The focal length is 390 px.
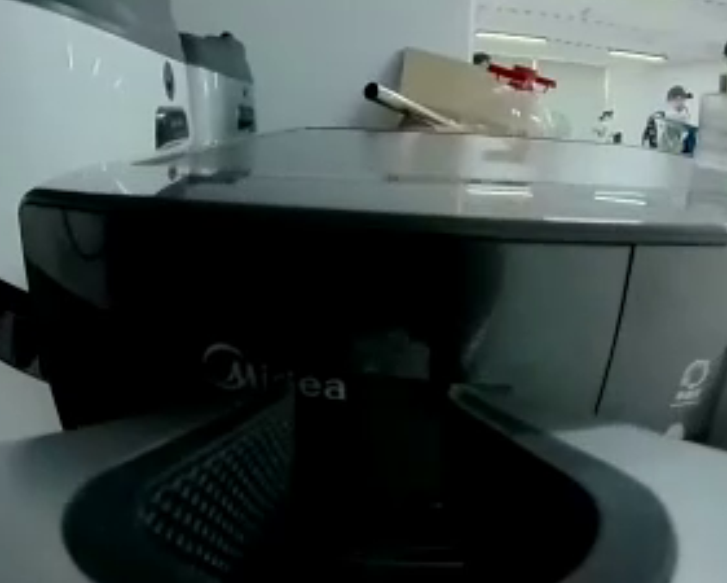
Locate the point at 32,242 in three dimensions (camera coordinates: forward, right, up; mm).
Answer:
(101, -104, 10)

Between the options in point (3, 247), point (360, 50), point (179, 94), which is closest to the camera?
point (3, 247)

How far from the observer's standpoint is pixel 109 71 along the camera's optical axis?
0.30 m

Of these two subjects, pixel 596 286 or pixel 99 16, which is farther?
pixel 99 16

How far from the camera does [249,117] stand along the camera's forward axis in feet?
3.63

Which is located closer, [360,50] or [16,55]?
[16,55]

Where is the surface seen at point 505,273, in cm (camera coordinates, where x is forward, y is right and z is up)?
(9.3, 3.5, 0.4)

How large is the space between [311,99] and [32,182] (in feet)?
4.16

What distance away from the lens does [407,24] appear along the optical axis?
123.7 cm

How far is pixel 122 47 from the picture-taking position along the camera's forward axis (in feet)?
1.00

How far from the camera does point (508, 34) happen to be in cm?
471.9

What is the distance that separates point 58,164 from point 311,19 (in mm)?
1290

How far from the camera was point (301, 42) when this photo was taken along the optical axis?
1.25 metres

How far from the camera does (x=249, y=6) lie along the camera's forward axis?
1.16 metres

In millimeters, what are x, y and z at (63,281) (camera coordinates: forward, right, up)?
(103, -91, -1)

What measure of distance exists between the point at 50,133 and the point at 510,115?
35.44 inches

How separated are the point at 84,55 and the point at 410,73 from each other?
1.22m

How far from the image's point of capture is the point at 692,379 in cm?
10.5

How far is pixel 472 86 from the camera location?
1291 millimetres

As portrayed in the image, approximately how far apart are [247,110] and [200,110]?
244 millimetres

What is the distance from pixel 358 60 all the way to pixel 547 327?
1.48 metres

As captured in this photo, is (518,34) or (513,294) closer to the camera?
(513,294)

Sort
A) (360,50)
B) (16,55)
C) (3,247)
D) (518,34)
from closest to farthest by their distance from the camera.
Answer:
(16,55)
(3,247)
(360,50)
(518,34)
